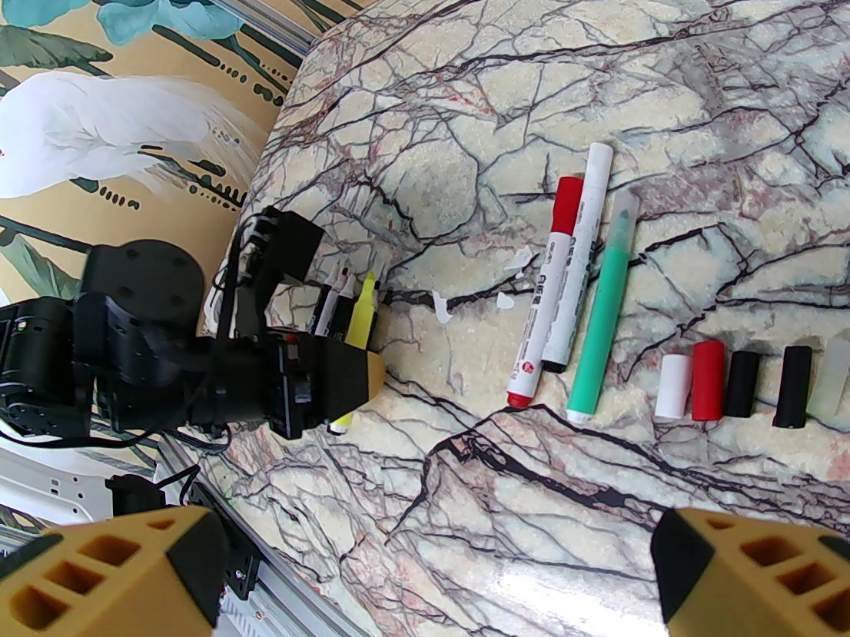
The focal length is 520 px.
Is the white pen seen at (582, 247) closest to the right or left edge of the photo?
Right

Suppose a hand presses on the camera-view right side of the green highlighter seen at (608, 309) and shoves it sideways; will the green highlighter seen at (608, 309) go away from the gripper or toward the gripper?
Toward the gripper

Should the camera swing left or right to carry the green highlighter seen at (608, 309) away from the centre of the view?
Left

